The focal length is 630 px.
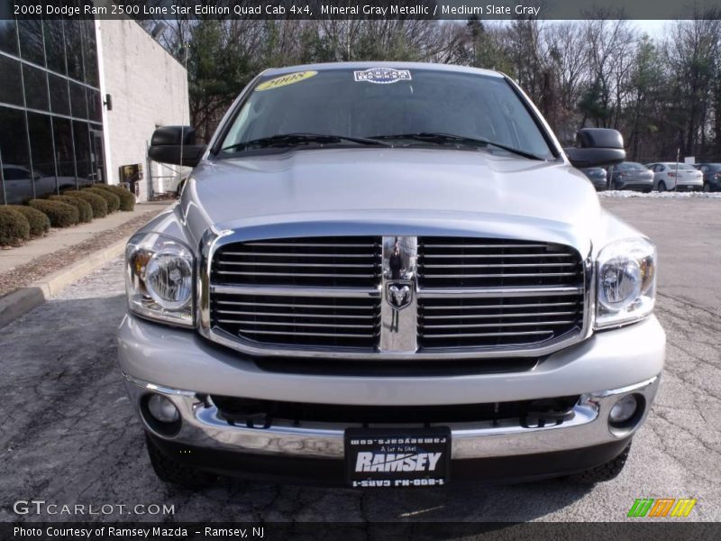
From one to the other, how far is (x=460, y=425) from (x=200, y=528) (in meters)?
1.16

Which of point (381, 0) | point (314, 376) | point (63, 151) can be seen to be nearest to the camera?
point (314, 376)

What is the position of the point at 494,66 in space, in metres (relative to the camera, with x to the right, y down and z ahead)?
(9.23, -14.07, 43.31)

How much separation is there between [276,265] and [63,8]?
16.7 m

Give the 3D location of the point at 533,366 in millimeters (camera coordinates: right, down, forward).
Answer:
(589, 328, 2145)

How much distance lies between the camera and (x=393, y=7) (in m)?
38.4

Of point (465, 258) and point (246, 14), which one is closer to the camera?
point (465, 258)

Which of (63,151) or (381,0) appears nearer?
(63,151)

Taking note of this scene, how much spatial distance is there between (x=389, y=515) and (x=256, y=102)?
2393mm

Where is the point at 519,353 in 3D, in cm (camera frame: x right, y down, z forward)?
(54, 28, 213)

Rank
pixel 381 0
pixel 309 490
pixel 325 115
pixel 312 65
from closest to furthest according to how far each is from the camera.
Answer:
1. pixel 309 490
2. pixel 325 115
3. pixel 312 65
4. pixel 381 0

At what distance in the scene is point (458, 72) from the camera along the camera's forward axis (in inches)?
153

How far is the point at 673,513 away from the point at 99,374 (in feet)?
11.5

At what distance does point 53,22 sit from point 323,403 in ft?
53.6

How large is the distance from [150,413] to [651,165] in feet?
115

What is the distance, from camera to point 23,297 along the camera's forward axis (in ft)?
20.1

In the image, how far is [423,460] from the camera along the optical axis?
206 cm

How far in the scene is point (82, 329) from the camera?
545 centimetres

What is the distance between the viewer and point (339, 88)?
11.9 ft

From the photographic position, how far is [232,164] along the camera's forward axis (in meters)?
2.96

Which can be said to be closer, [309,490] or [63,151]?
[309,490]

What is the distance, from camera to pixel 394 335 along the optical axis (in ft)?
6.86

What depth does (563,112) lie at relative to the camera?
57.7m
